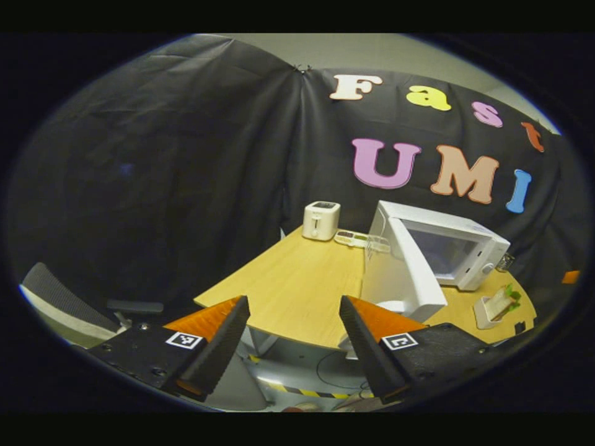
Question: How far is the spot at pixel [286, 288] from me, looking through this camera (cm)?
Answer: 48.4cm.

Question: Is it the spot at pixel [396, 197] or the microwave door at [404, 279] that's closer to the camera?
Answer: The microwave door at [404, 279].

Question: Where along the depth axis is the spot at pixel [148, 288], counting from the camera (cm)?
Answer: 53.7cm.

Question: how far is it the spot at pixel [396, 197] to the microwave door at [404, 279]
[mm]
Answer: 706mm.

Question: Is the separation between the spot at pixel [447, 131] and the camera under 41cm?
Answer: No.

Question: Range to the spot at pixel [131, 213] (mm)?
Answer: 437mm.

